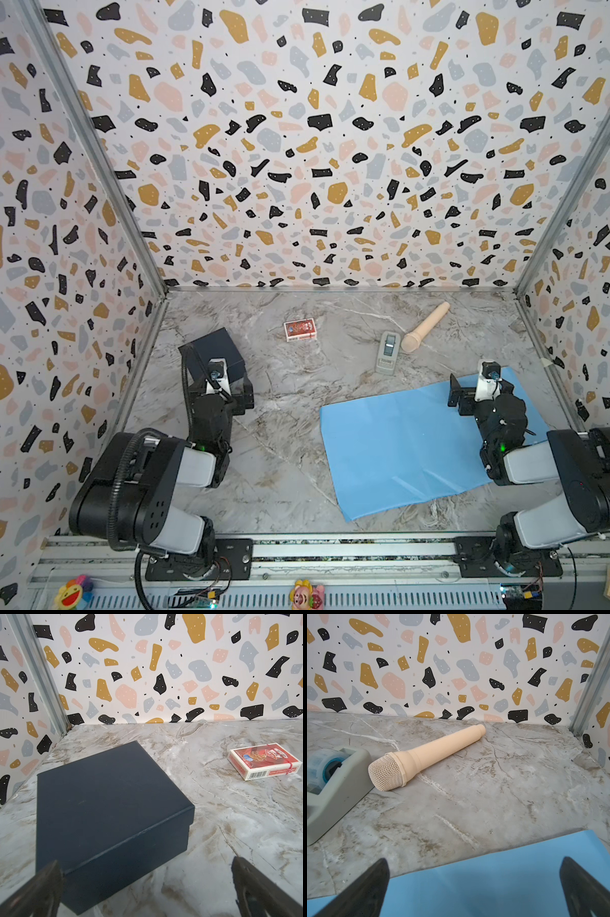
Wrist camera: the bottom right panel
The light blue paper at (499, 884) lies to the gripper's right.
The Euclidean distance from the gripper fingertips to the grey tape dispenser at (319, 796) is 20.6 centimeters.
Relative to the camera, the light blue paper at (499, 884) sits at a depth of 17.5 centimeters.
